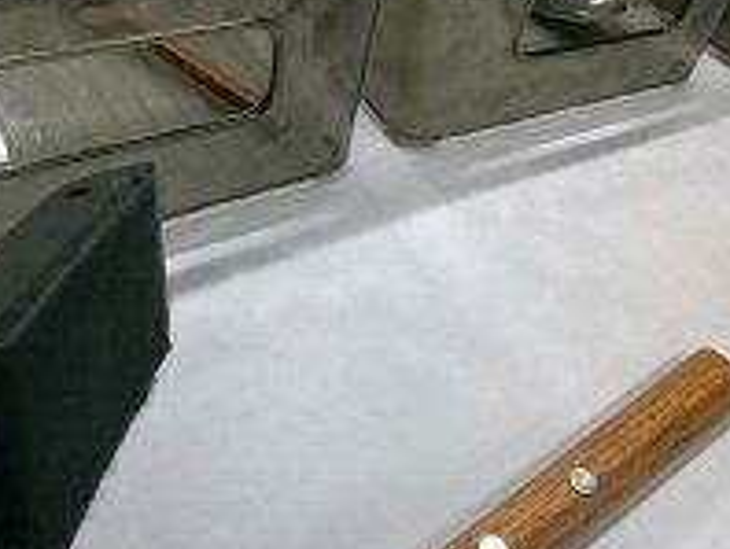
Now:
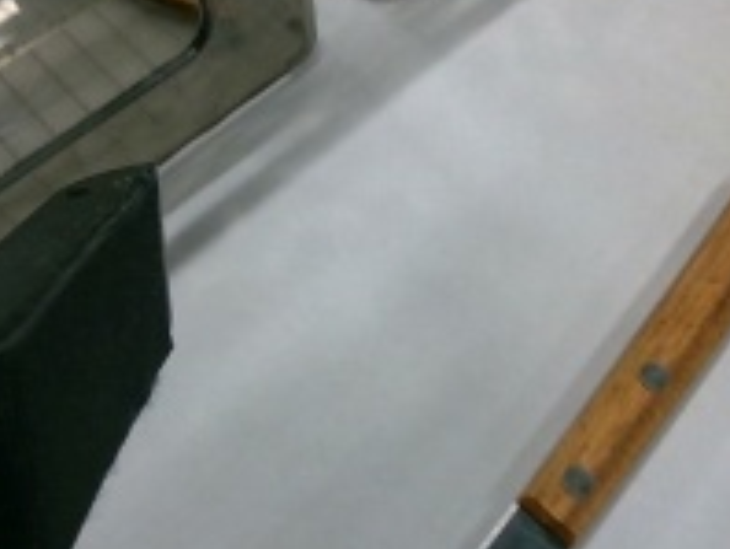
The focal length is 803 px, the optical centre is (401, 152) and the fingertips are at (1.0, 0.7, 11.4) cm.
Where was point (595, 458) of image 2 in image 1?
[515, 535]
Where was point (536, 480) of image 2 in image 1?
[456, 541]
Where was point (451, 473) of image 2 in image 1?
[377, 526]
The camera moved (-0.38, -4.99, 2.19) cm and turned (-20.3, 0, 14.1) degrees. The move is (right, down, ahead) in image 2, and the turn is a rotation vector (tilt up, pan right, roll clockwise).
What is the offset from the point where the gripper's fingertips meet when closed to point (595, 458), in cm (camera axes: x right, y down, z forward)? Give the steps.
Same point in image 1: (515, 535)
Lens distortion: small
Corrected for the turn = (515, 535) rotated by (20.3, 0, -14.1) degrees = (554, 193)
Shift in y = 193 - 458 = -265 px
Pixels from centre = 193 - 152 = 41 px
Depth = (focal length * move down - pixels from centre * move ahead) / shift = (803 * (-4.99) - 41 * 2.19) / (-265) = (-4006.97 - 89.79) / (-265) = -4096.76 / (-265) = 15.5 cm
Right of the camera = (x - centre x) * depth / focal length = (595 - 401) * 15.5 / 803 = 3.7 cm
Down from the camera = (y - centre y) * depth / focal length = (458 - 152) * 15.5 / 803 = 5.9 cm
Offset = (right, down, depth) - fingertips = (3.7, 5.9, 15.5) - (1.0, 0.7, 11.4) = (2.7, 5.2, 4.1) cm
Is that point where the fingertips would close? no
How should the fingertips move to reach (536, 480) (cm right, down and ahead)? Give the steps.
Same point in image 1: (456, 541)
Lens distortion: small
Corrected for the turn = (456, 541) rotated by (20.3, 0, -14.1) degrees = (502, 211)
Shift in y = 211 - 480 = -269 px
Pixels from centre = 211 - 152 = 59 px
Depth = (focal length * move down - pixels from centre * move ahead) / shift = (803 * (-4.99) - 59 * 2.19) / (-269) = (-4006.97 - 129.21) / (-269) = -4136.18 / (-269) = 15.4 cm
Right of the camera = (x - centre x) * depth / focal length = (536 - 401) * 15.4 / 803 = 2.6 cm
Down from the camera = (y - centre y) * depth / focal length = (480 - 152) * 15.4 / 803 = 6.3 cm
Offset = (right, down, depth) - fingertips = (2.6, 6.3, 15.4) - (1.0, 0.7, 11.4) = (1.6, 5.6, 4.0) cm
Is that point where the fingertips would close? no
